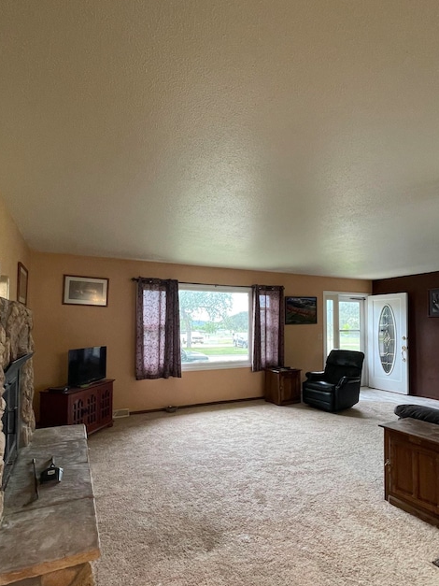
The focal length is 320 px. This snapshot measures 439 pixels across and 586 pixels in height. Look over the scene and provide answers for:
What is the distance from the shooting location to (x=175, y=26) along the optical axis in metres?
1.11

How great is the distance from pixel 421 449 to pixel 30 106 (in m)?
3.00

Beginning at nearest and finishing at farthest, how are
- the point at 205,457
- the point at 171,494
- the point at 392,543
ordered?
the point at 392,543 < the point at 171,494 < the point at 205,457

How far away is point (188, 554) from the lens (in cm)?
179

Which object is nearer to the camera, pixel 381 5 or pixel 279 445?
pixel 381 5

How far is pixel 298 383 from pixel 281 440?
6.48ft

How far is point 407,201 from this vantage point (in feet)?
8.63

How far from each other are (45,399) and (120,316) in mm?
1552

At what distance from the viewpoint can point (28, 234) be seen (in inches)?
139

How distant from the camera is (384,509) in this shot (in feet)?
7.39

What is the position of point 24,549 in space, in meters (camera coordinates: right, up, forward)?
(-0.82, -1.09, 1.29)

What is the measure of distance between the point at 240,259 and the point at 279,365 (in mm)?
2188

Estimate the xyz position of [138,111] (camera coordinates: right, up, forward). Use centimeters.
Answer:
(-36, 81, 153)

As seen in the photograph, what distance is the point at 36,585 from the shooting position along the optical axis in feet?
4.04

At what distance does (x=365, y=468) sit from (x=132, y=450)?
237 cm

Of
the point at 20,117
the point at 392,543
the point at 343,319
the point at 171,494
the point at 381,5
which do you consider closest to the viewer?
the point at 381,5

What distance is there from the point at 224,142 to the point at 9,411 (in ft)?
6.82

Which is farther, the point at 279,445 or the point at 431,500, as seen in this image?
the point at 279,445

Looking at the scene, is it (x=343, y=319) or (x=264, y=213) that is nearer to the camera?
(x=264, y=213)

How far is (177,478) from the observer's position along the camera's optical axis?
2749 millimetres

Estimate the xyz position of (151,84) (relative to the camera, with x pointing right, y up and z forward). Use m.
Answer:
(-0.27, 0.82, 1.36)

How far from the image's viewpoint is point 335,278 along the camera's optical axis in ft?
22.3

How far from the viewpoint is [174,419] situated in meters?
4.57
